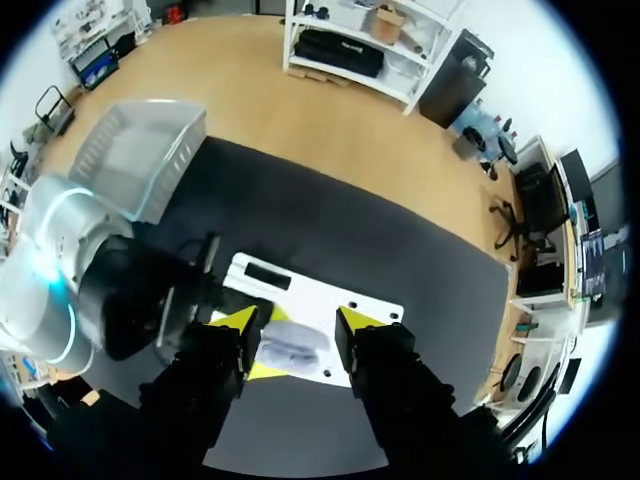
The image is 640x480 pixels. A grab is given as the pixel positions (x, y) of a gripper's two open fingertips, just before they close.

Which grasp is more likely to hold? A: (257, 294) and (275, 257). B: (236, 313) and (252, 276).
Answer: A

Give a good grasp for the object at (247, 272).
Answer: [[264, 289], [273, 264]]

